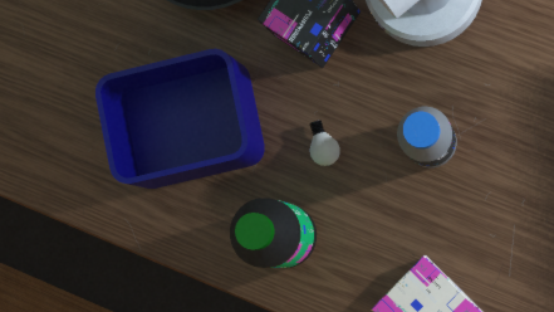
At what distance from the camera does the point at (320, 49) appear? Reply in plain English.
Its depth is about 106.4 cm.
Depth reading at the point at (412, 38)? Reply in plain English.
It's about 106.1 cm away.
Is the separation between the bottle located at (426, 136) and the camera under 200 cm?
Yes
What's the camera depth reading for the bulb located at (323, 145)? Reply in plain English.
Estimated at 107.5 cm.
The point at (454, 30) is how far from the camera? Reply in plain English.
The camera is 105.6 cm from the point at (454, 30).
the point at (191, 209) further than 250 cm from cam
No
